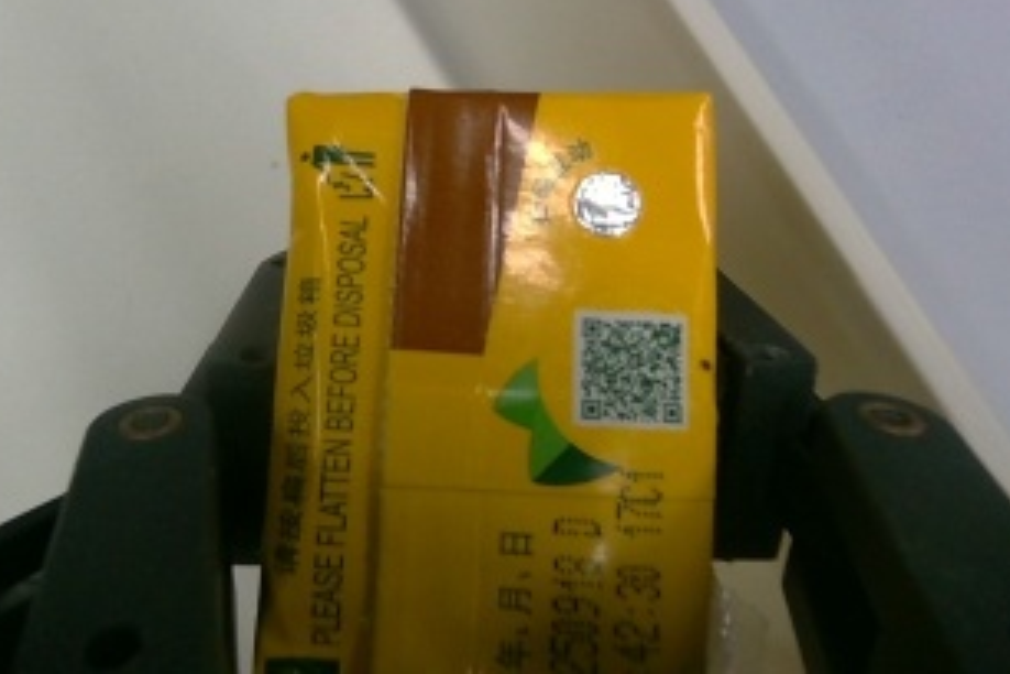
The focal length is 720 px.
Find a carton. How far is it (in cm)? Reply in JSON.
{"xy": [500, 378], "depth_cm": 7.3}
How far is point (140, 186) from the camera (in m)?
0.18
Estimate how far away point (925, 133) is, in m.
0.17
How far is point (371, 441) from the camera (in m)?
0.07
